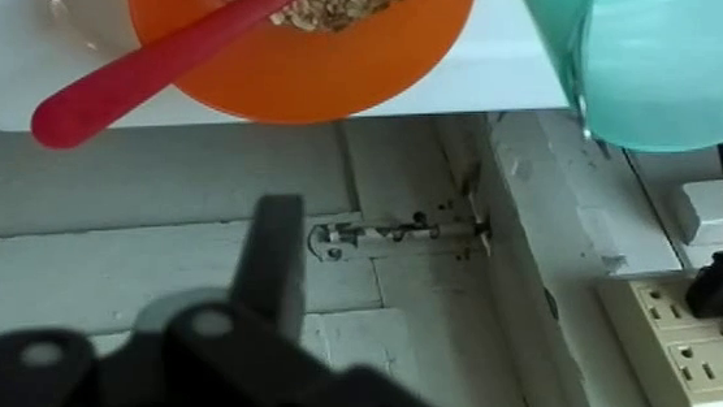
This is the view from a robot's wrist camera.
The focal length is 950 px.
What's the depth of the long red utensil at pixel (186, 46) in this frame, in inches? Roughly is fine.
Its depth is about 13 inches.
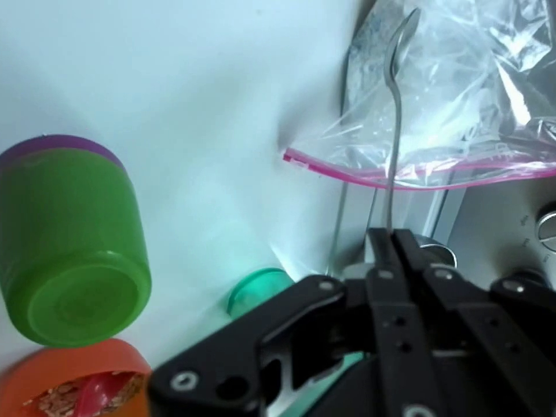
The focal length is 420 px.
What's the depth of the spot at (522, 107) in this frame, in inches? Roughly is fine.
Its depth is about 12 inches.
